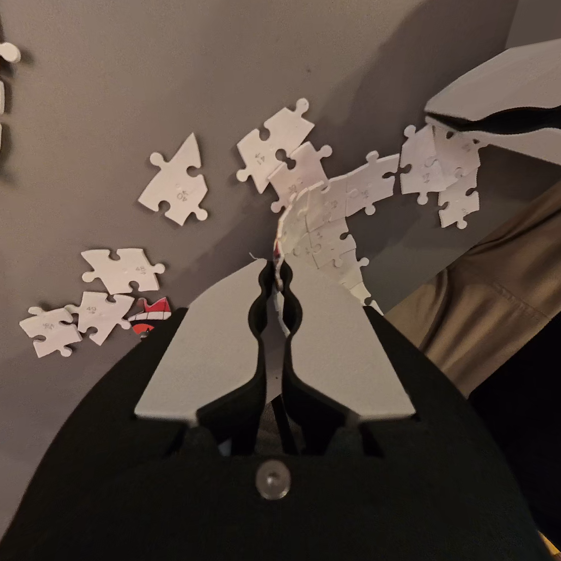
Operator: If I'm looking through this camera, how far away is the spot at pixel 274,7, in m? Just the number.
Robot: 0.113
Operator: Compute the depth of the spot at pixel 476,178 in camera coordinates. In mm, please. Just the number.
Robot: 181
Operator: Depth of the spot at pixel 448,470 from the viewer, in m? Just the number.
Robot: 0.054
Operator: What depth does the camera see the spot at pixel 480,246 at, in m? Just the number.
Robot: 0.314
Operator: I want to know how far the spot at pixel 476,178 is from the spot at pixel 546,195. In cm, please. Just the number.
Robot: 14.2
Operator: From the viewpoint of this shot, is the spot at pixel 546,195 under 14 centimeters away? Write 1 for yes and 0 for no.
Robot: 0
